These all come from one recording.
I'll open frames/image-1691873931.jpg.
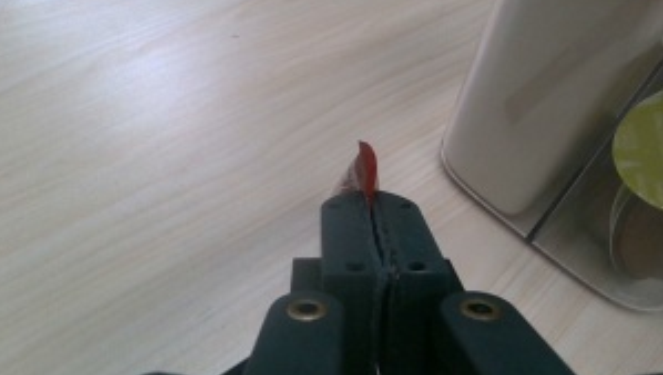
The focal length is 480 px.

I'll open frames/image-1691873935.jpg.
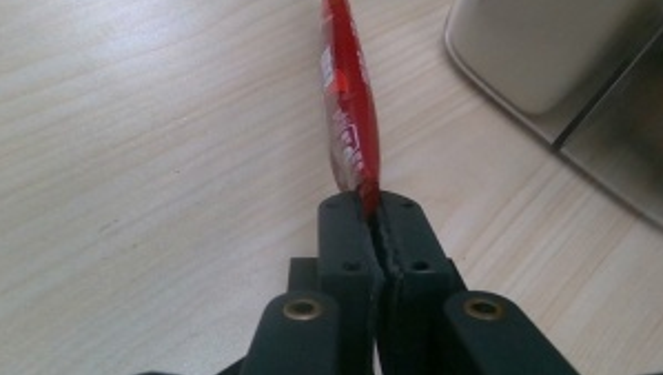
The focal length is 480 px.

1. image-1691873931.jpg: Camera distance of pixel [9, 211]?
23 cm
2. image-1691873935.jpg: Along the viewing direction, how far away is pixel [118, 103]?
17 cm
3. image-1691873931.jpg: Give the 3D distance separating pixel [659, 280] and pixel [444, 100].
16 cm
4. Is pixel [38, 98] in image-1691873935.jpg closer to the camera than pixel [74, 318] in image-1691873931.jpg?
yes
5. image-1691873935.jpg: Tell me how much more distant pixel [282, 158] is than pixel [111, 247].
3 cm
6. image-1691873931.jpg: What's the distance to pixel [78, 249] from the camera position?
22 cm
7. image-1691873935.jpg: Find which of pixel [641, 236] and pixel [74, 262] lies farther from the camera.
pixel [641, 236]
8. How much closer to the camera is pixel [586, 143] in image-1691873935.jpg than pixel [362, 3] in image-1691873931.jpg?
21 cm
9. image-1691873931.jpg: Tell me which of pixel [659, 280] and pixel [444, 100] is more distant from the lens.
pixel [444, 100]
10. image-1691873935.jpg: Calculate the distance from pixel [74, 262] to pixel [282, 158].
7 cm
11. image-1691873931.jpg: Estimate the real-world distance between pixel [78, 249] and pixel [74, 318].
3 cm
